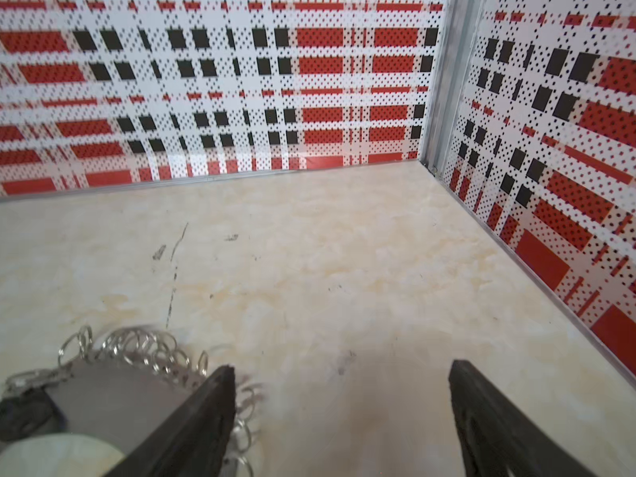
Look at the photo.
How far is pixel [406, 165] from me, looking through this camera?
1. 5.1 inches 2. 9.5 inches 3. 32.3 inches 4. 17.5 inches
4
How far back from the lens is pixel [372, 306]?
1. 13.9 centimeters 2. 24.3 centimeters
2
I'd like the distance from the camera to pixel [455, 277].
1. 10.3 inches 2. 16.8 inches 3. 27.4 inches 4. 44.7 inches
1
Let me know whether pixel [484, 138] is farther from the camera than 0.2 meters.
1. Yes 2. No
1
